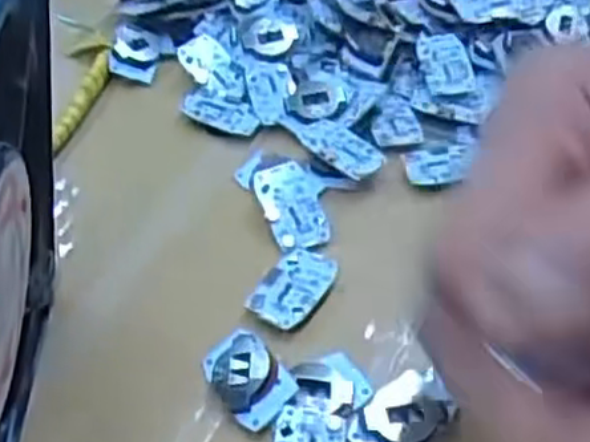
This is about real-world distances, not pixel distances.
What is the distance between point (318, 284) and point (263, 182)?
4.3cm

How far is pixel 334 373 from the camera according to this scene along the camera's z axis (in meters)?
0.250

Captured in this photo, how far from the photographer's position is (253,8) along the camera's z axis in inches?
14.29

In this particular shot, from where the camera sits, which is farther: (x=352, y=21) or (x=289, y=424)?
(x=352, y=21)

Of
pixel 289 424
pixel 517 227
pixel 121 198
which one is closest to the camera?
pixel 517 227

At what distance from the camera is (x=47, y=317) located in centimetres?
26.3

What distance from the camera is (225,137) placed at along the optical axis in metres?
0.328

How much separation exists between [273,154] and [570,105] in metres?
0.143

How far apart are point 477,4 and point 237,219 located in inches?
5.63

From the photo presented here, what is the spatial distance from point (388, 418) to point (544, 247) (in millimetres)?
84

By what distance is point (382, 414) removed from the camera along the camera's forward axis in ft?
0.795

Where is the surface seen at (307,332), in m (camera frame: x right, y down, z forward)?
(0.004, 0.032, 0.265)

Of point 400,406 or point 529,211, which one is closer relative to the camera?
point 529,211

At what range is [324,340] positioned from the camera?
0.265 m

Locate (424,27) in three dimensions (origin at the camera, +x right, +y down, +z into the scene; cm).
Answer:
(5.1, -7.6, 36.1)

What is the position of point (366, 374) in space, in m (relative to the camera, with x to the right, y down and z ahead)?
(0.020, 0.042, 0.254)

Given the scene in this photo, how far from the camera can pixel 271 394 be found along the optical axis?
24.2 centimetres

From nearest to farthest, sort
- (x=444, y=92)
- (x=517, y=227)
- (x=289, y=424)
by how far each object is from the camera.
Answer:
(x=517, y=227) < (x=289, y=424) < (x=444, y=92)

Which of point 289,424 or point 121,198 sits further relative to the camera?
point 121,198

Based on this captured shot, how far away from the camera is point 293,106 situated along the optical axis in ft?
1.087

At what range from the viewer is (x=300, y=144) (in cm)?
31.8

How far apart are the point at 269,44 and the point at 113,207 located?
0.095 metres

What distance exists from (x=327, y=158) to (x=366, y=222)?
0.085ft
